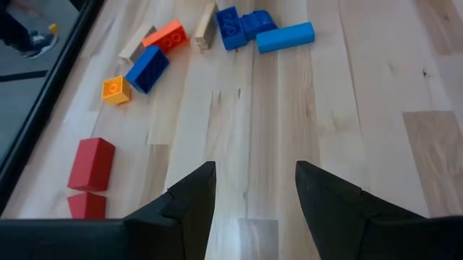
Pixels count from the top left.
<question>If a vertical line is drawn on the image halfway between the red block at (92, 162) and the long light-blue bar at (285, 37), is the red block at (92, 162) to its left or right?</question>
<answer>Left</answer>
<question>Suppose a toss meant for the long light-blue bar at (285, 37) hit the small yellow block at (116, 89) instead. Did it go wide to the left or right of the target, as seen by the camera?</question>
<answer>Left</answer>
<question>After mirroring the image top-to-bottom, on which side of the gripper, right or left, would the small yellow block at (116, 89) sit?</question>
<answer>Left</answer>
